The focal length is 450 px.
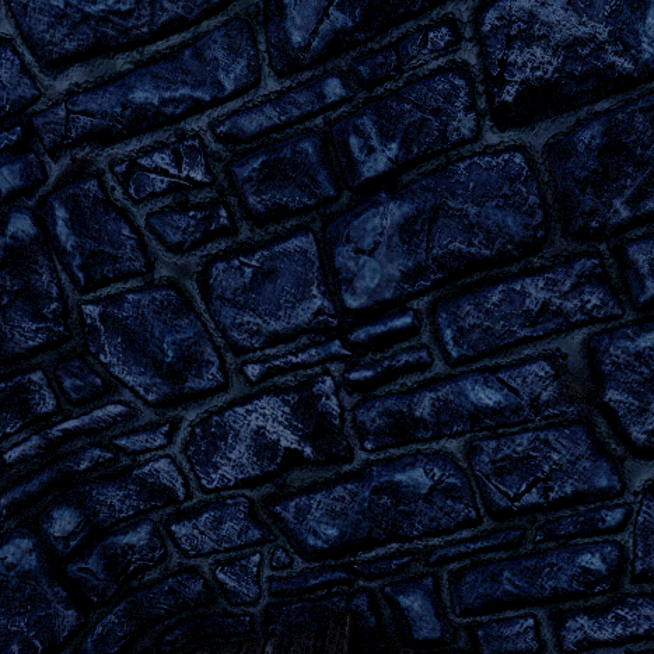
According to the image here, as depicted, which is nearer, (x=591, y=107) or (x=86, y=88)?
(x=591, y=107)

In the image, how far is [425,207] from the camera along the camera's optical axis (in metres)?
2.38

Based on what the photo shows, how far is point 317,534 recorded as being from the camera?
9.66ft

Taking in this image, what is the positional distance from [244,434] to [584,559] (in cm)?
226

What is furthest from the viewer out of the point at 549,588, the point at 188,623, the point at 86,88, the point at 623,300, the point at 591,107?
the point at 188,623

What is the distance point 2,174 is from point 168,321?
4.16 feet

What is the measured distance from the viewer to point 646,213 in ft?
7.32

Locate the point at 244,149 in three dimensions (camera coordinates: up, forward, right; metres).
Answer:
(0.95, 2.45, -0.44)

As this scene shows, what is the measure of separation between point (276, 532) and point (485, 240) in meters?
2.28

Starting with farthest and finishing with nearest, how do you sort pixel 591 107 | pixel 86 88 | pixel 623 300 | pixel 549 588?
pixel 549 588 → pixel 86 88 → pixel 623 300 → pixel 591 107

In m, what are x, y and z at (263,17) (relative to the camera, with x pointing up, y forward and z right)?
(1.53, 2.29, -0.31)

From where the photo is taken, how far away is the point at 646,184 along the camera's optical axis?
2.20 m

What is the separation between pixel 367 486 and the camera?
281 centimetres

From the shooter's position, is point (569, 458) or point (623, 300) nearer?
point (623, 300)

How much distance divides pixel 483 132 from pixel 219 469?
2.52 meters

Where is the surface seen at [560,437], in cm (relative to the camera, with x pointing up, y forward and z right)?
(-65, 255, 136)

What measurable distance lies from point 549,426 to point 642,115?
5.40ft

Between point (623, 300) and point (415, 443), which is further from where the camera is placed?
point (415, 443)

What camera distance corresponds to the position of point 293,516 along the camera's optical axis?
9.64ft

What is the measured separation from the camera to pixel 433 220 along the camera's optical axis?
2.39m

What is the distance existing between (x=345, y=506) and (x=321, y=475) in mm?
263

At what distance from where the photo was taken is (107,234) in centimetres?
268

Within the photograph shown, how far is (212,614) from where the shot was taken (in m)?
3.23
